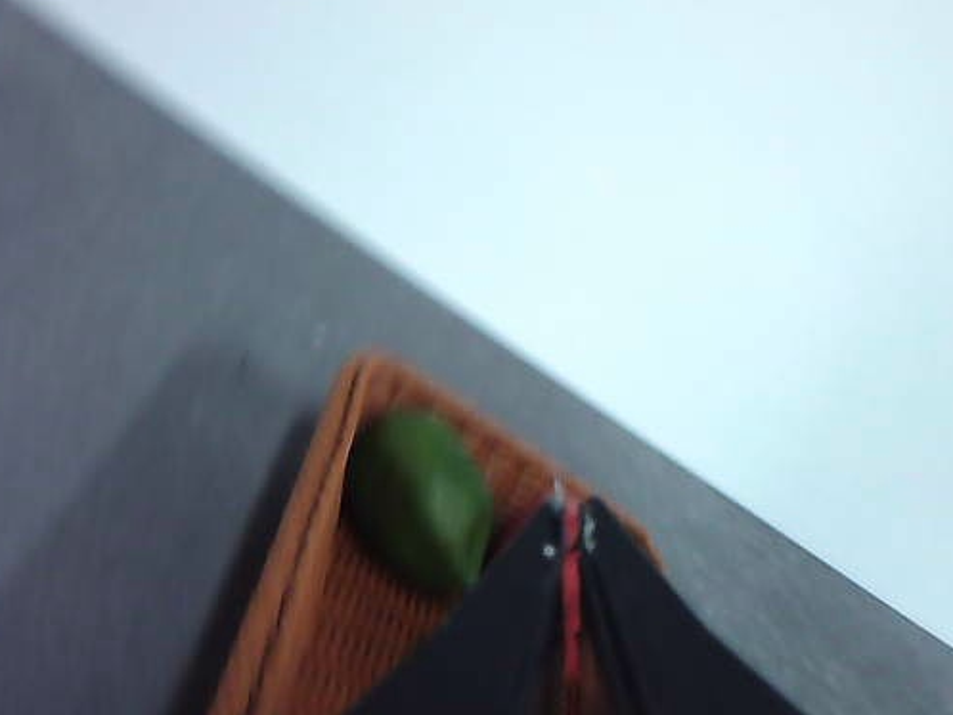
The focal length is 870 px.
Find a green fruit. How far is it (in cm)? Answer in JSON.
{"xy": [416, 486], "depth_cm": 36.7}
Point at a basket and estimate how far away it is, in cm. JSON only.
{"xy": [332, 624], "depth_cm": 33.2}
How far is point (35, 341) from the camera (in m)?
0.36
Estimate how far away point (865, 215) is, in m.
0.77
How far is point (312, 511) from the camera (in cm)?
28.5
